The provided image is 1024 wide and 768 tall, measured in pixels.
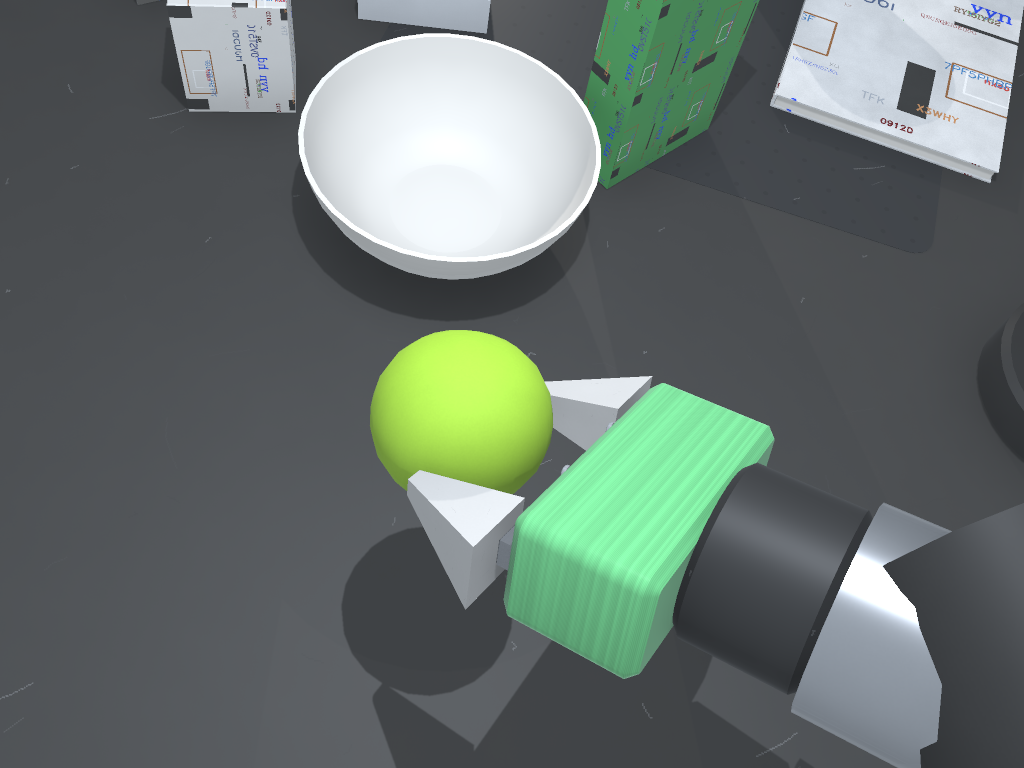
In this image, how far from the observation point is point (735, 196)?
0.688 m

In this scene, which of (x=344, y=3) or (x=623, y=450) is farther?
(x=344, y=3)

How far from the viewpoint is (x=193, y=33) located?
24.13 inches

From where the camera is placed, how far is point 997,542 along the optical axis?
0.941ft

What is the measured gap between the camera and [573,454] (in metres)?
0.576

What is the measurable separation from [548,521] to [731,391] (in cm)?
31.5

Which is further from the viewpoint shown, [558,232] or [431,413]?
[558,232]

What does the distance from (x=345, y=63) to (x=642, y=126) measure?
187 millimetres

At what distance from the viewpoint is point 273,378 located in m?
0.578

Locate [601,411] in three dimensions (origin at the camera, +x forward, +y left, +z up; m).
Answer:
(0.400, -0.035, -0.011)

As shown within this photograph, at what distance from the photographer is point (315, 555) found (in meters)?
0.529

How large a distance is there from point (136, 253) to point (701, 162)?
0.373 metres

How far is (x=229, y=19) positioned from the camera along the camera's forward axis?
0.607 m

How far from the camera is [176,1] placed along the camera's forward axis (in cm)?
59.5

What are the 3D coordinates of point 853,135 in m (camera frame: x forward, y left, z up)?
(0.730, -0.245, 0.178)

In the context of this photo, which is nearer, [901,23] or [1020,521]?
[1020,521]

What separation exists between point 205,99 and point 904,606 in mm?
540
